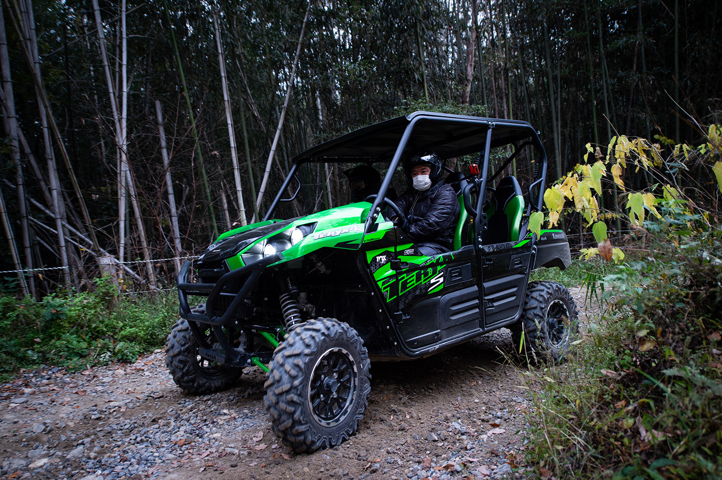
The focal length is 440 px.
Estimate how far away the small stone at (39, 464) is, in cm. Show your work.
Endpoints: (28, 466), (49, 460)
Actual size ≈ 11.7 cm
Size in pixels = √((49 − 28)² + (466 − 460)²) = 22 px
Depth = focal length × actual size ÷ size in pixels = 440 × 11.7 ÷ 22 = 234.0 cm
